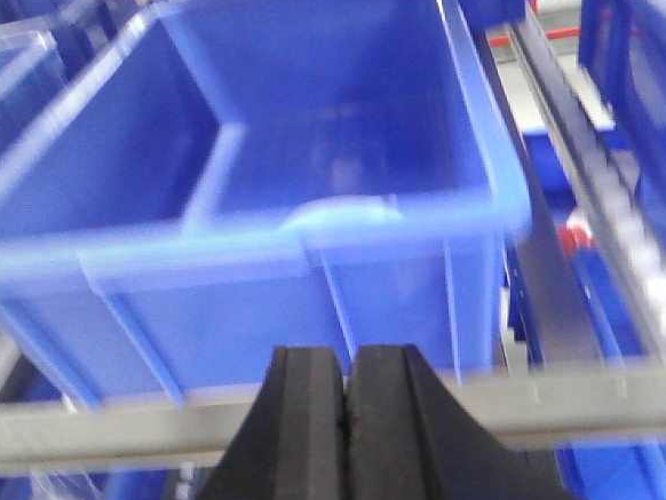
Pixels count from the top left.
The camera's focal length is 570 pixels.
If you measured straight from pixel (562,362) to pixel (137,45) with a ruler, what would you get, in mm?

519 millimeters.

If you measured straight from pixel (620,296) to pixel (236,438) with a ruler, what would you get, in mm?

444 millimeters.

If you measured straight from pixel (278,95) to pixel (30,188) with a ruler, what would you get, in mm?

377 millimeters.

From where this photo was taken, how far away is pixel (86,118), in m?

0.497 meters.

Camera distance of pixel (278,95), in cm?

73.1 centimeters.

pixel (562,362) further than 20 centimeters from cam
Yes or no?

Yes.

